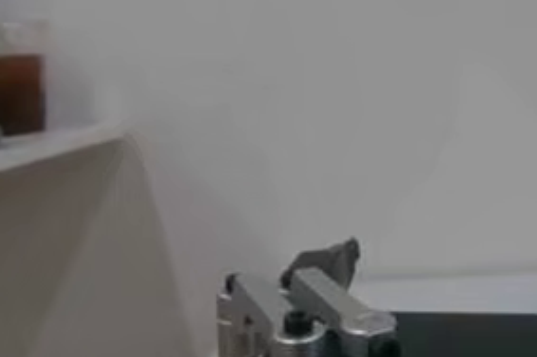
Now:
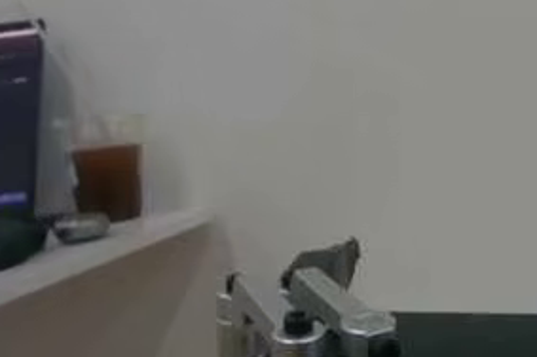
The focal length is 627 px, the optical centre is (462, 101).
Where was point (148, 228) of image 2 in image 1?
[49, 141]
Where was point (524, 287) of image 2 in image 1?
[442, 207]
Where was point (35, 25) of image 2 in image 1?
out of view
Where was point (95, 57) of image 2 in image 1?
out of view
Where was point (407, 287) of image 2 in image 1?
[325, 206]
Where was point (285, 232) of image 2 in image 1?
[200, 150]
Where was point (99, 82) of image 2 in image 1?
out of view
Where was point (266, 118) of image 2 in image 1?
[179, 31]
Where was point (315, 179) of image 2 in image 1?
[232, 96]
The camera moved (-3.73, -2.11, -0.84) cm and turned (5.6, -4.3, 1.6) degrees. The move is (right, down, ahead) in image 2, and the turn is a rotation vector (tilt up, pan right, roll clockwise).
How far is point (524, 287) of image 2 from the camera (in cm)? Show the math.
In image 1: (442, 207)
Lens distortion: small
With the camera's turn undone = (442, 207) rotated by (-5.6, 4.3, -1.6) degrees = (493, 271)
Disparity in x = 493 − 524 = -31 px
Pixels from centre = 493 − 462 = 31 px
Depth = (focal length × move right − pixels from centre × move ahead) / disparity = (627 × (-3.73) − 31 × (-0.84)) / (-31) = (-2338.71 − (-26.04)) / (-31) = -2312.67 / (-31) = 74.6 cm
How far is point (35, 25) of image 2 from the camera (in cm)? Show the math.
In image 1: out of view, so can't triangulate
Estimated depth ≈ 76.7 cm
